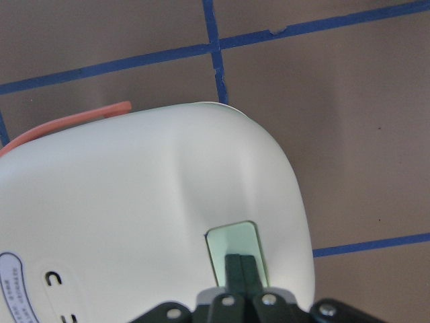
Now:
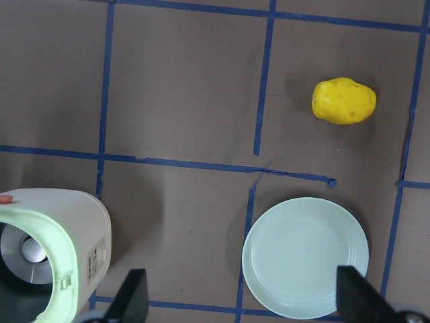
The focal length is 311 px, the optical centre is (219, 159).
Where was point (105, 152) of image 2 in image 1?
[220, 36]
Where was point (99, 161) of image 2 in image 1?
[213, 54]
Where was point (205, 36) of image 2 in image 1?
out of view
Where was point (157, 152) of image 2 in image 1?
[302, 11]
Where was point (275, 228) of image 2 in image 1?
out of view
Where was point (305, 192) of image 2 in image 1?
out of view
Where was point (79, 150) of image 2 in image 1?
[179, 45]
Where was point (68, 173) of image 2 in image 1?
[172, 87]
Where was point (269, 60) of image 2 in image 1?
out of view
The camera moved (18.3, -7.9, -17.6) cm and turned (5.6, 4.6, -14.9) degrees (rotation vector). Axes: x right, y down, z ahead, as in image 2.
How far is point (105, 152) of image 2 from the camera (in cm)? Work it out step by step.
Same point in image 1: (220, 36)
Lens distortion: small
With the camera's turn undone = (220, 36) rotated by (-5.6, -4.6, 14.9) degrees = (222, 71)
Parallax in x = 222 - 105 = 117 px
Pixels from centre = 222 - 219 = 3 px
Depth = (focal length * move right - pixels from centre * move ahead) / parallax = (311 * 18.3 - 3 * (-17.6)) / 117 = (5691.3 - (-52.8)) / 117 = 5744.1 / 117 = 49.1 cm
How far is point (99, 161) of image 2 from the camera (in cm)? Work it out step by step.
Same point in image 1: (213, 54)
Lens distortion: small
With the camera's turn undone = (213, 54) rotated by (-5.6, -4.6, 14.9) degrees = (211, 85)
Parallax in x = 211 - 99 = 112 px
Pixels from centre = 211 - 219 = -8 px
Depth = (focal length * move right - pixels from centre * move ahead) / parallax = (311 * 18.3 - (-8) * (-17.6)) / 112 = (5691.3 - 140.8) / 112 = 5550.5 / 112 = 49.6 cm
